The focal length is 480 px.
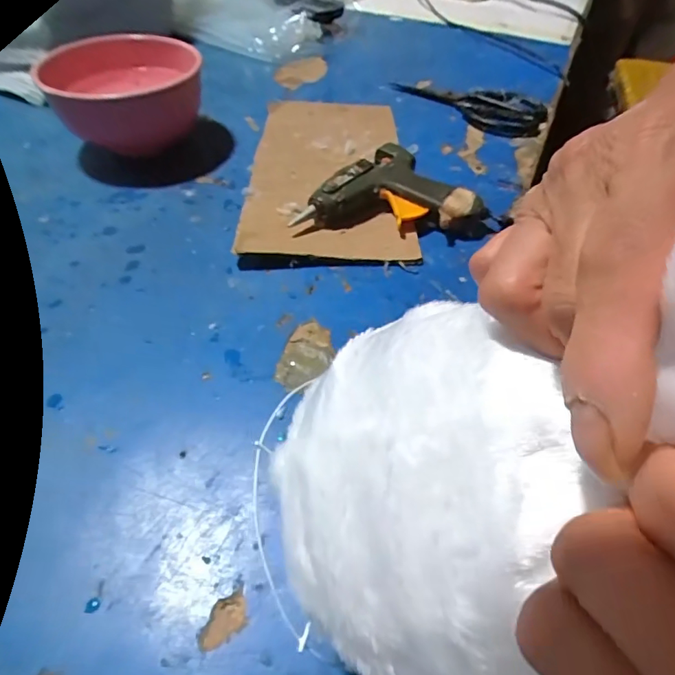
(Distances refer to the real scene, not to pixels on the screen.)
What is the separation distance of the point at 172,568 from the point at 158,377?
119 mm

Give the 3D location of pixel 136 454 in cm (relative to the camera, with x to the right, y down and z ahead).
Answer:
(-11.4, 6.6, 27.4)

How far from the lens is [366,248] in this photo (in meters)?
0.387

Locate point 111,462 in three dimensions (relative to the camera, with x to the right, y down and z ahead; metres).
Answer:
(-0.126, 0.070, 0.270)

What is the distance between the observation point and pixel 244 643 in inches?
8.35

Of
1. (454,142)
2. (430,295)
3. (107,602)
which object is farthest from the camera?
(454,142)

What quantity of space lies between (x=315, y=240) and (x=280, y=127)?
20.7cm

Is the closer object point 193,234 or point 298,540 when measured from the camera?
point 298,540

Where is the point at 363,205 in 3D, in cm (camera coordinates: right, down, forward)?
(2.2, -11.1, 40.5)

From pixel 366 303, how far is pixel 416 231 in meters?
0.090

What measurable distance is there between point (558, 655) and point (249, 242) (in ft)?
1.118

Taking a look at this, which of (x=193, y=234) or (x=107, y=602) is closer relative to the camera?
(x=107, y=602)

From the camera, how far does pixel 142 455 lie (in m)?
0.273

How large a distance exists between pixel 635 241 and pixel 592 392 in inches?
1.25

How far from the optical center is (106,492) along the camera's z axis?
260 mm

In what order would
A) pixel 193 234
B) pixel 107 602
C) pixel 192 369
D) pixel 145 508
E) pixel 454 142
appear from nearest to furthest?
1. pixel 107 602
2. pixel 145 508
3. pixel 192 369
4. pixel 193 234
5. pixel 454 142

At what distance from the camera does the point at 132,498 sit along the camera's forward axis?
0.845 feet

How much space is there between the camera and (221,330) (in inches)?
13.25

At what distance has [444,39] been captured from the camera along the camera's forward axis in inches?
28.48

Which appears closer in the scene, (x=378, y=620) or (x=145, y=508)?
(x=378, y=620)

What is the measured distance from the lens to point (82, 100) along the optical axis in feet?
1.370

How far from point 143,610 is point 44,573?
0.173 ft

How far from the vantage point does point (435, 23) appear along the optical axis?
2.569 feet
